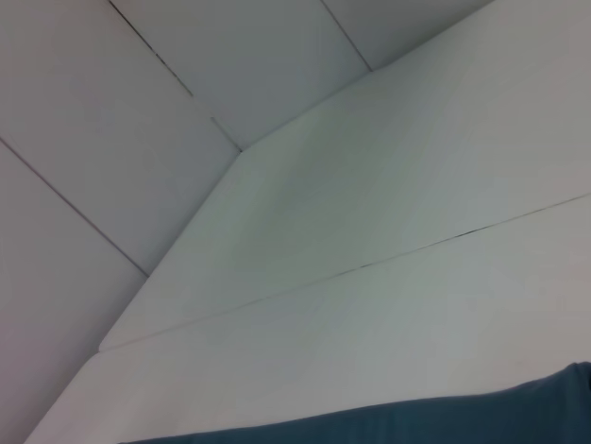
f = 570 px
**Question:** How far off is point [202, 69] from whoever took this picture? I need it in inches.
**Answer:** 48.6

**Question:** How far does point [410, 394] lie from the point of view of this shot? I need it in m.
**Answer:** 0.408

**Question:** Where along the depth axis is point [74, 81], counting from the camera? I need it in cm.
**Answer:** 110.6

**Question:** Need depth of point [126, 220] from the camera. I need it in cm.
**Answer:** 112.7

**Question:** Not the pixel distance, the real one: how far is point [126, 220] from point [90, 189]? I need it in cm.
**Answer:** 8.9

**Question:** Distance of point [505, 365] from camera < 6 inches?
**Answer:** no

